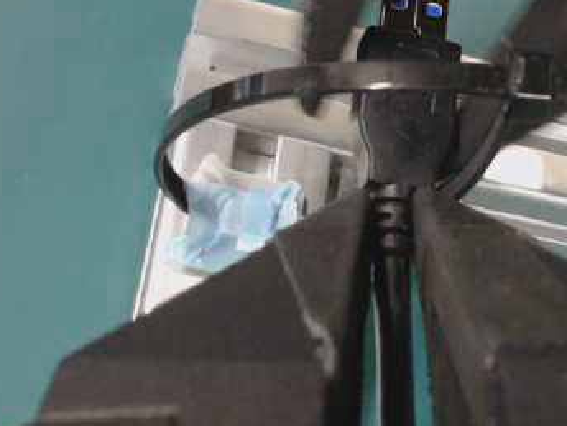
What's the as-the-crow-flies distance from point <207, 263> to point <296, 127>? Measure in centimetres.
3.2 centimetres.
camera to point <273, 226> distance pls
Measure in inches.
7.1 inches.
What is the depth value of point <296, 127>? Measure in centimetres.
19.4 centimetres.
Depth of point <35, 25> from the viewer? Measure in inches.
8.8 inches.
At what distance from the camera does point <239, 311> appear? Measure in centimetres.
9.9 centimetres.
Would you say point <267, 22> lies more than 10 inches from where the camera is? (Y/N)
N.
